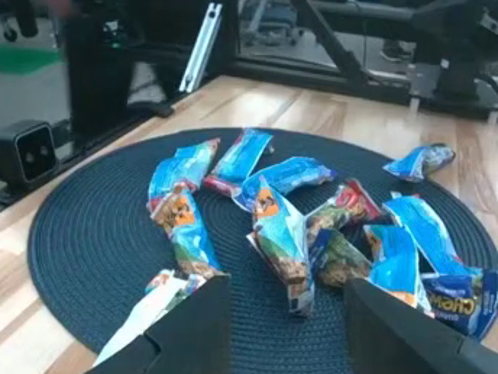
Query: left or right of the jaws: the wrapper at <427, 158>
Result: right
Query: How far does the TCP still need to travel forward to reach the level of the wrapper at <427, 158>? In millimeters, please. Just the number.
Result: 367
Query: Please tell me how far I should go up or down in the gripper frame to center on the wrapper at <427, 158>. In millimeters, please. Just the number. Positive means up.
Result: -58
